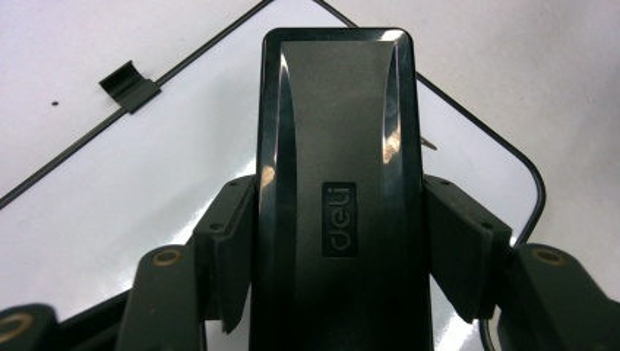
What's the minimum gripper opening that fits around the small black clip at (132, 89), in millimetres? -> ~18 millimetres
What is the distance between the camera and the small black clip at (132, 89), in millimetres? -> ~136 millimetres
